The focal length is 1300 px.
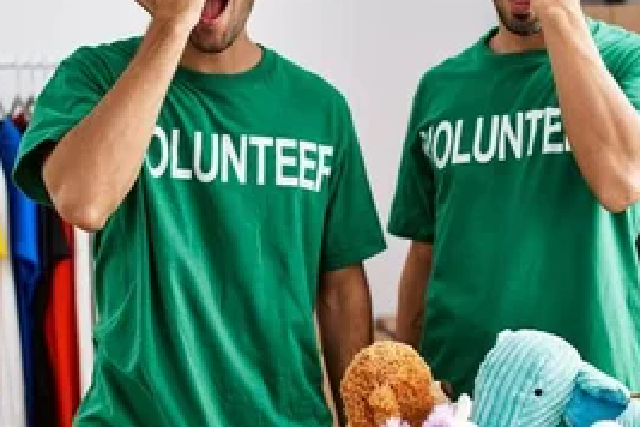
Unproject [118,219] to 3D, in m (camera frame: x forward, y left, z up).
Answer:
(1.65, 0.25, -0.01)

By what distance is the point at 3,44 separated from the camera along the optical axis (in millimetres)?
3498

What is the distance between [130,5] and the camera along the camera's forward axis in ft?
11.8

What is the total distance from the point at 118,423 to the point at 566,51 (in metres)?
0.71

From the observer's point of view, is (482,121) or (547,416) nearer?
(547,416)

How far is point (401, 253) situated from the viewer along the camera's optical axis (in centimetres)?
388

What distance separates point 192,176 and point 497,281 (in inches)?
16.0

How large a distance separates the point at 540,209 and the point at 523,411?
0.43 m

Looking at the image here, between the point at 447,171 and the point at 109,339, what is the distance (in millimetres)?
488

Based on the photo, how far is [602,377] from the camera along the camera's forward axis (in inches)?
50.5

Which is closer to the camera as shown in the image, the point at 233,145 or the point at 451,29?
the point at 233,145

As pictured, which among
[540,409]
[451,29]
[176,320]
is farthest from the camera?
[451,29]

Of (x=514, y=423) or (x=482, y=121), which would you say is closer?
(x=514, y=423)

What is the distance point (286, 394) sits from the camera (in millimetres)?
1670

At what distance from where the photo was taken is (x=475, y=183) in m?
1.69

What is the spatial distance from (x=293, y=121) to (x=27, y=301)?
172cm

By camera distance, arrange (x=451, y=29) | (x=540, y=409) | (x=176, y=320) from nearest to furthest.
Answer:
1. (x=540, y=409)
2. (x=176, y=320)
3. (x=451, y=29)

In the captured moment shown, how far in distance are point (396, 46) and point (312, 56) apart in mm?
260

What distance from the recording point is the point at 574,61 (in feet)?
4.82

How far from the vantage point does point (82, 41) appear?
3569 millimetres

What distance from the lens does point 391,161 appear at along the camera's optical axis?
12.8 ft

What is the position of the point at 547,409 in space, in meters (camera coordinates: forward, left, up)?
(1.27, -0.23, -0.19)

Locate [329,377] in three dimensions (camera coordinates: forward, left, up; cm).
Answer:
(186, -1, -24)
